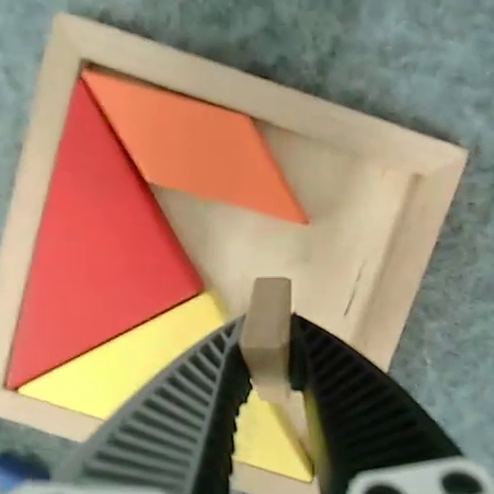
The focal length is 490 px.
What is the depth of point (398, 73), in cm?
14.3
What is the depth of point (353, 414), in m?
0.094
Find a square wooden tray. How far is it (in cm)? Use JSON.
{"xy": [255, 98], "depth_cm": 13.6}
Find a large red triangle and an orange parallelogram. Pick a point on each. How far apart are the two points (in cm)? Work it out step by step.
Large red triangle: pixel (88, 242), depth ≈ 14.4 cm
Orange parallelogram: pixel (197, 148), depth ≈ 13.9 cm
Difference across the image ≈ 4.2 cm
Depth difference = 14.4 − 13.9 = 0.5 cm
Straight-line distance = √(difference across the image² + depth difference²) = √(4.2² + 0.5²) = 4.2 cm
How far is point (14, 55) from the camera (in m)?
0.144
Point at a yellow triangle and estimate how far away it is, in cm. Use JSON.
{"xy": [142, 367], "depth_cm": 15.1}
